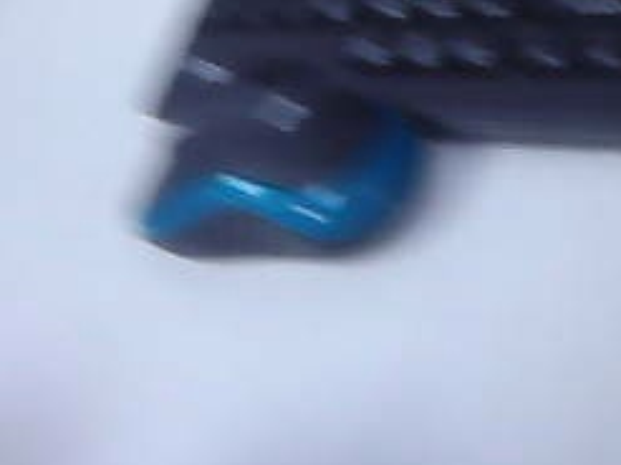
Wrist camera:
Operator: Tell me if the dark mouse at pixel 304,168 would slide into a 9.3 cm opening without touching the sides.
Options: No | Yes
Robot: Yes
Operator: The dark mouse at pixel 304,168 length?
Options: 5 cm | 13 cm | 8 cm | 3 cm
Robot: 8 cm
